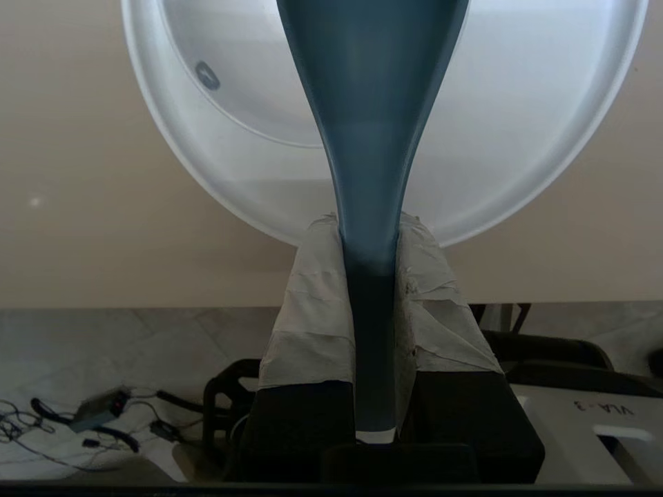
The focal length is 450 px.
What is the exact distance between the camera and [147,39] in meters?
0.224

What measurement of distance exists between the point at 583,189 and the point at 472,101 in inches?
3.77

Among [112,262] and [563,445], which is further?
[563,445]

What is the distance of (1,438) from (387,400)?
216.2 centimetres

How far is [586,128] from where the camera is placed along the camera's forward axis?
0.816 feet

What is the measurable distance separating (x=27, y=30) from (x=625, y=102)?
1.086 feet

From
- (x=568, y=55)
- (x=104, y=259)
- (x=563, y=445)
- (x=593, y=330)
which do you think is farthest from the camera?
(x=593, y=330)

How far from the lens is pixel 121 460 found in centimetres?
174.0

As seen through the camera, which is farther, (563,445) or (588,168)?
(563,445)

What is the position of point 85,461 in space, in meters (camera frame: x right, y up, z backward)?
(-0.976, -0.848, -1.753)

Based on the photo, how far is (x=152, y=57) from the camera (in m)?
0.229

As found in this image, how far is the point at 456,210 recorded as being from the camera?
279mm

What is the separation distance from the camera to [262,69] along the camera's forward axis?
0.795ft

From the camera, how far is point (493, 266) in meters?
0.308

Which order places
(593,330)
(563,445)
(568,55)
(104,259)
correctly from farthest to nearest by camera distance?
(593,330) → (563,445) → (104,259) → (568,55)

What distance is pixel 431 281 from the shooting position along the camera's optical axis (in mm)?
108

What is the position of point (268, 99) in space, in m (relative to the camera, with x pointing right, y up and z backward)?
(-0.035, 0.083, -0.250)

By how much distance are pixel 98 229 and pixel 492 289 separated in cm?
27.2

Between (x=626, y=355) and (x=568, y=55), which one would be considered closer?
(x=568, y=55)

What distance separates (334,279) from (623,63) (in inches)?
8.58

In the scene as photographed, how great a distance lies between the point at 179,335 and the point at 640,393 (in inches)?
51.56

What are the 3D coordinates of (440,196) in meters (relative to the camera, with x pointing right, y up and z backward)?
(0.067, 0.032, -0.277)

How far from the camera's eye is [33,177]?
27.9 centimetres
